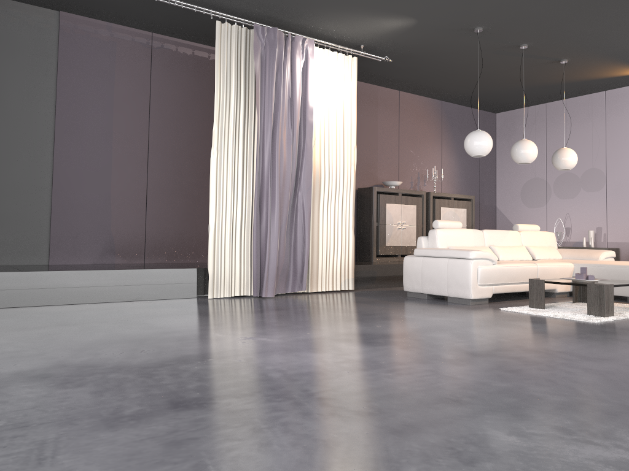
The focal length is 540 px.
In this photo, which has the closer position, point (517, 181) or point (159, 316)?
point (159, 316)

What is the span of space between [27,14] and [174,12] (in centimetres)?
148

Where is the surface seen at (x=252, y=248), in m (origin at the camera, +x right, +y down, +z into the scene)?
(-0.64, 0.41, 5.63)

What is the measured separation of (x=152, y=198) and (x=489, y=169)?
6281mm

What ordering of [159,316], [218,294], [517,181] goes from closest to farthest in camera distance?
1. [159,316]
2. [218,294]
3. [517,181]

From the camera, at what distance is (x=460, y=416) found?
1.94 m

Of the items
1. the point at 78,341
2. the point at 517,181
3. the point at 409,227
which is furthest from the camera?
the point at 517,181

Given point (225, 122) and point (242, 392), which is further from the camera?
point (225, 122)

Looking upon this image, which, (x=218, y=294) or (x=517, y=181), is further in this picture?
(x=517, y=181)

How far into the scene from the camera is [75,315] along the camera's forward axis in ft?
13.7

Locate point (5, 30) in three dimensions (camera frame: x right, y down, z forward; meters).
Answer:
(-3.13, -1.80, 5.51)

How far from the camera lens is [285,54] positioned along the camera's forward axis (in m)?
5.87

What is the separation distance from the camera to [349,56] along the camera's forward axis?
21.6 ft

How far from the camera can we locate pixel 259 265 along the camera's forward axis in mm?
5570

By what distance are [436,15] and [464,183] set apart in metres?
4.31

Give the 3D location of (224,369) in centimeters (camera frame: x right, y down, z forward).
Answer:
(-42, 76, 257)

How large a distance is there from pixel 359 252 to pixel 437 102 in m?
3.08

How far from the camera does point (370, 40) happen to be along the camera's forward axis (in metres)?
6.49

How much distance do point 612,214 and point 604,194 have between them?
33 cm

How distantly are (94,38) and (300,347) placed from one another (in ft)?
15.0

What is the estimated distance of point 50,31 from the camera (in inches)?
227

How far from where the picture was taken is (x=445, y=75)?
785 centimetres

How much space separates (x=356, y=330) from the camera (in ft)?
12.2
